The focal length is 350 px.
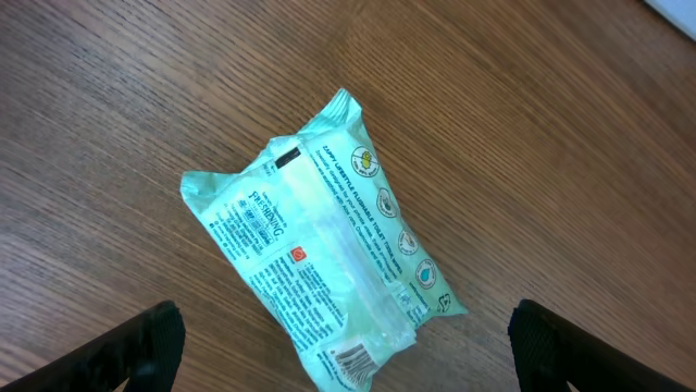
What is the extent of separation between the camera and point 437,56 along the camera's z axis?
177 mm

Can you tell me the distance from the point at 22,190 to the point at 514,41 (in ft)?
0.787

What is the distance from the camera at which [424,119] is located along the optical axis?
178 millimetres

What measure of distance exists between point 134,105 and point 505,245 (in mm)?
193

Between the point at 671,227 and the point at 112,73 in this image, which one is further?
the point at 671,227

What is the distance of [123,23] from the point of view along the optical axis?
0.148m

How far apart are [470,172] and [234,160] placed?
0.118 meters

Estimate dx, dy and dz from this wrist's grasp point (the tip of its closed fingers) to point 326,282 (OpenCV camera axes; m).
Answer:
(-0.008, 0.000, 0.043)

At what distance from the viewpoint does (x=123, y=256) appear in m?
0.153

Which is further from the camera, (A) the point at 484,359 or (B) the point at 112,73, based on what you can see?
(A) the point at 484,359

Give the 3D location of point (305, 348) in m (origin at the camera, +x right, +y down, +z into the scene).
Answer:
(-0.018, 0.062, 0.144)

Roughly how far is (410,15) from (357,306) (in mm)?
139

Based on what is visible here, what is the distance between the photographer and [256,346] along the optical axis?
0.548ft

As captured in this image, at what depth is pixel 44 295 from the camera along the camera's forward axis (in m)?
0.148

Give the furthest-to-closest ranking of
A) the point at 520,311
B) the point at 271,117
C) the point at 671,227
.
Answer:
the point at 671,227, the point at 271,117, the point at 520,311

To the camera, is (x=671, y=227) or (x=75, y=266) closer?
(x=75, y=266)

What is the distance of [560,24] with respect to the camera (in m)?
0.191

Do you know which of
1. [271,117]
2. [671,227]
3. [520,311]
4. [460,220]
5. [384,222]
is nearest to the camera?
[520,311]

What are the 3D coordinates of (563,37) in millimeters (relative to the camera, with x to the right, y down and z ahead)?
(117, -87, 191)

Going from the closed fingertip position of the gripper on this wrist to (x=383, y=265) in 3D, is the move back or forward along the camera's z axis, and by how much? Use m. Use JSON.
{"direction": "forward", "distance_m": 0.045}

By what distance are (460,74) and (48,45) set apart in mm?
184

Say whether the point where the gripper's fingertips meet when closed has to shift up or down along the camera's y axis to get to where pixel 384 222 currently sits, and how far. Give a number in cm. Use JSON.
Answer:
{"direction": "up", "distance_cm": 2.4}

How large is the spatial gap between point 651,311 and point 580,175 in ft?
0.331

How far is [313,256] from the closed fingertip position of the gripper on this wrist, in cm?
4.4

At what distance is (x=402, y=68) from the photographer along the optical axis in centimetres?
17.4

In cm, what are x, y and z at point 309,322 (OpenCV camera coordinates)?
(-1.6, 5.0, 14.1)

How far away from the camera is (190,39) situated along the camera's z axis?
153 mm
